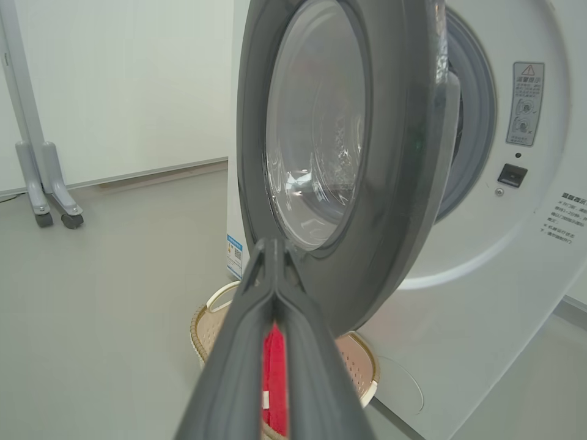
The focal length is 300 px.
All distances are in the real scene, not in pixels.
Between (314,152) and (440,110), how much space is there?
0.362 metres

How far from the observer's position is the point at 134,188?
1.281 m

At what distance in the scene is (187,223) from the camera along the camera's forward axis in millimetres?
1072

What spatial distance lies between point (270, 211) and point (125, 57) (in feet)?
2.793

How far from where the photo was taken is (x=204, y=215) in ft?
3.774

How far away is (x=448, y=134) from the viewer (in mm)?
184

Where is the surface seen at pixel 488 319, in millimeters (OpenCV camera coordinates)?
(242, 125, 387)

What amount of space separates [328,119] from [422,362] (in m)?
0.406

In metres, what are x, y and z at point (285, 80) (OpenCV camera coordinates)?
(-0.016, -0.225, 0.504)

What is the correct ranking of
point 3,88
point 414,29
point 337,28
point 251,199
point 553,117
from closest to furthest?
point 414,29
point 553,117
point 337,28
point 251,199
point 3,88

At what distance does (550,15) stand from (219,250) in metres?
0.847

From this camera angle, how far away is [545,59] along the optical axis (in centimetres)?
29.9

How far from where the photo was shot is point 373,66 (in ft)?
0.679

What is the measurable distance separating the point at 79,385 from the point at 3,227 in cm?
79.8

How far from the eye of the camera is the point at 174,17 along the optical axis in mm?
1031

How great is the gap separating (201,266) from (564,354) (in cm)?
92.2

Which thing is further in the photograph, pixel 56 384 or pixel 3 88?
pixel 3 88

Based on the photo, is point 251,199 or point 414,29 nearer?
point 414,29

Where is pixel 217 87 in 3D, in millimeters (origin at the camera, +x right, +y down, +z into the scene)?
(-310, -532, 1214)

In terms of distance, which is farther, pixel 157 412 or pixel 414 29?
pixel 157 412

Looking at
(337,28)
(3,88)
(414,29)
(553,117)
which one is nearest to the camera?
(414,29)

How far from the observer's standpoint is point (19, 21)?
29.74 inches

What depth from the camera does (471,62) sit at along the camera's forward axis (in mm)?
334
